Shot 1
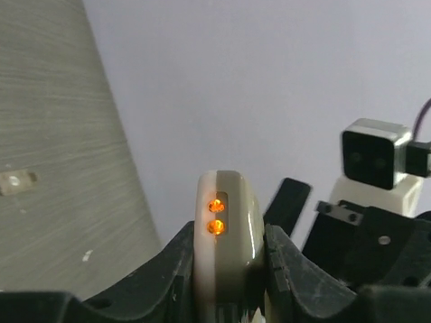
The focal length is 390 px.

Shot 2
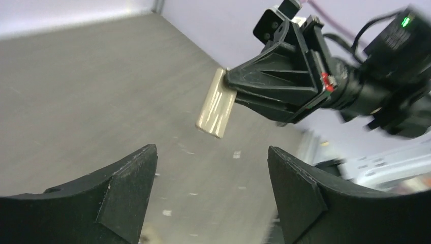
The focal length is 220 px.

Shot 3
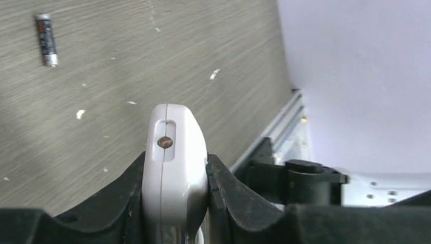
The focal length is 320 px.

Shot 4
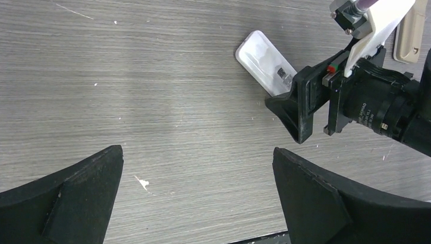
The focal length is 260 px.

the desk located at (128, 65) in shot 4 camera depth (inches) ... 11.3
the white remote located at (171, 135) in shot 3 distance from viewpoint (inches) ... 4.3
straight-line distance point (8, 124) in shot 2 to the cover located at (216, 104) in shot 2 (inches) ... 15.9
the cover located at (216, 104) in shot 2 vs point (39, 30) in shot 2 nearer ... cover located at (216, 104) in shot 2
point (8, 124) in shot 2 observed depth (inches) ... 14.5
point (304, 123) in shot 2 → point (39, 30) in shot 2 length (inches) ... 31.9
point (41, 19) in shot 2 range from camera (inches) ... 20.8
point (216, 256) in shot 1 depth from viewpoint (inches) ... 4.2
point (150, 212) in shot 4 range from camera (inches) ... 12.3
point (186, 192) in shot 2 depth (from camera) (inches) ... 17.4
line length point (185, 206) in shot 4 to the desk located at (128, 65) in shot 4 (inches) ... 7.4
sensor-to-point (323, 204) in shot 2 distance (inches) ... 2.9
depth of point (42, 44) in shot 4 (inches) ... 9.9
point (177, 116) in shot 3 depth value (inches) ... 4.5
